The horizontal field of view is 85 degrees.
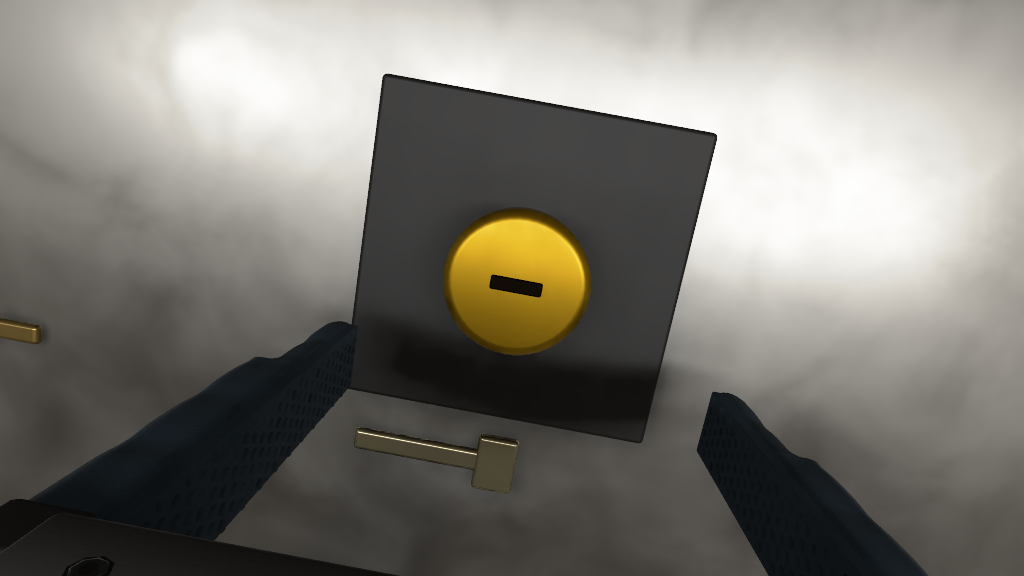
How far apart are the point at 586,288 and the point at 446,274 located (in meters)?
0.05

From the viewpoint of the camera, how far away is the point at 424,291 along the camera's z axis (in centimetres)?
22.9

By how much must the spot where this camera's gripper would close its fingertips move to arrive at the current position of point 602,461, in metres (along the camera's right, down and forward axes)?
(0.034, 0.041, 0.046)

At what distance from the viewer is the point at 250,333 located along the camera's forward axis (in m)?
0.25

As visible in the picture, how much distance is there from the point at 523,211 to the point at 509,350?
0.05 metres

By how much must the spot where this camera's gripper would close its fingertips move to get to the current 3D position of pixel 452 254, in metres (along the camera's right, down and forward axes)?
(-0.026, -0.048, -0.013)

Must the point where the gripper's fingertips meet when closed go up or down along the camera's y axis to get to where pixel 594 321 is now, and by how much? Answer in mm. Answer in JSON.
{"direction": "up", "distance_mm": 23}

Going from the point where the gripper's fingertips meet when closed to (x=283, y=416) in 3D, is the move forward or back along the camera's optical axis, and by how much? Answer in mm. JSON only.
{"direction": "back", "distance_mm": 59}

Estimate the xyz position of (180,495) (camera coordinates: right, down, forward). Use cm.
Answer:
(-6.0, 3.8, 10.2)

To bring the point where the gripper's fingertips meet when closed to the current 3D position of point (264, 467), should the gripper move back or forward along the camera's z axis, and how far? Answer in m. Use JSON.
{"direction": "back", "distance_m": 0.067}

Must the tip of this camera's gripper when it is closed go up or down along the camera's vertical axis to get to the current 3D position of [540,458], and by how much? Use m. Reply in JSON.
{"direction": "down", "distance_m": 0.040}

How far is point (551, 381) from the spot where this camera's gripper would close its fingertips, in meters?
0.03

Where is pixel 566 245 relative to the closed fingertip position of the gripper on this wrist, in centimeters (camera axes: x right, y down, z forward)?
(1.2, -5.1, -1.6)

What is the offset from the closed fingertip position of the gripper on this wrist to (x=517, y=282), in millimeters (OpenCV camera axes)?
(-4, -38, -15)

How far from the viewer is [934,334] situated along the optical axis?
0.765 feet

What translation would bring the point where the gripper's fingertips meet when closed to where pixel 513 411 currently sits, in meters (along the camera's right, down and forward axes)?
(-0.006, 0.016, 0.033)

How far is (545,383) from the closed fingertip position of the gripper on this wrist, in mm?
31

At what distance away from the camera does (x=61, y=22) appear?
22.5cm

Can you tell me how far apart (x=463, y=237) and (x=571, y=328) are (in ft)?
0.16

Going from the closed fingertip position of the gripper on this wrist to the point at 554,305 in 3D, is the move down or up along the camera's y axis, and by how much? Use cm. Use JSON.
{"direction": "up", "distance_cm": 3.1}
